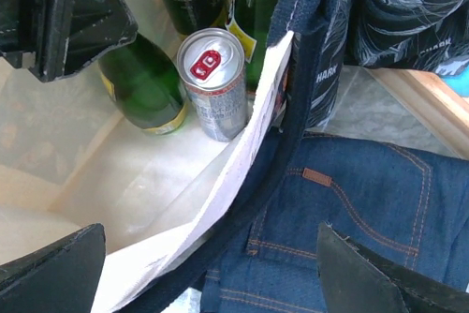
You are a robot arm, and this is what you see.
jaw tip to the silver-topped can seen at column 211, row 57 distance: 0.17 metres
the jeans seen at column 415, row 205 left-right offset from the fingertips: Right 0.19 metres
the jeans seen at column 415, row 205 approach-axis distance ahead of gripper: 0.13 metres
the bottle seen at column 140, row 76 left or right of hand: Left
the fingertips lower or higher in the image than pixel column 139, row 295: Higher
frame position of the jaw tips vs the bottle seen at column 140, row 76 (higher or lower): Lower
